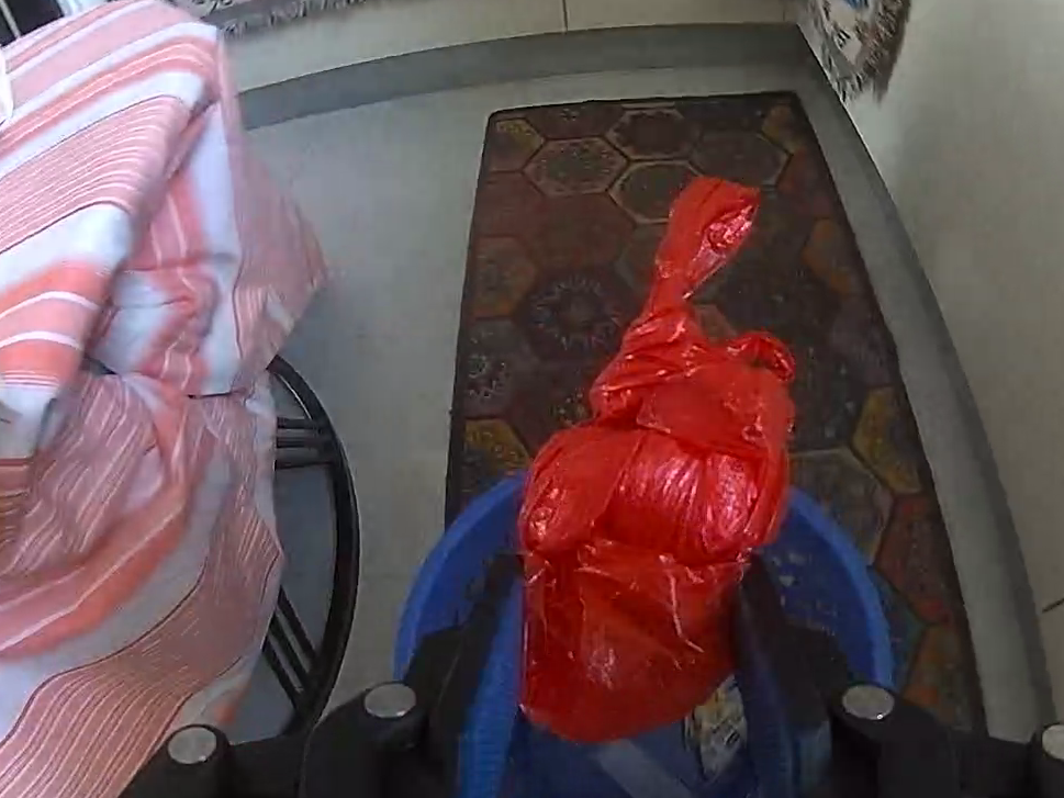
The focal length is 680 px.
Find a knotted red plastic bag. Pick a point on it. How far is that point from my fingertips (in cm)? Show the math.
Where the fingertips would meet: at (631, 576), depth ~ 12.9 cm
Knotted red plastic bag: at (647, 508), depth ~ 10.5 cm
Forward = object depth - fingertip depth = 10.5 - 12.9 = -2.4 cm
Right of the fingertips ~ 0.2 cm
Down from the fingertips ~ -1.8 cm
Straight-line distance = sqrt(forward**2 + right**2 + down**2) = sqrt((-2.4)**2 + 0.2**2 + (-1.8)**2) = 3.0 cm
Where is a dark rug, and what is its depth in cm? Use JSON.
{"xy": [580, 187], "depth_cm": 77.4}
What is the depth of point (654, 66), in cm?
89.0
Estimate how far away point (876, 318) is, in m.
0.667
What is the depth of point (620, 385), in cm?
11.7
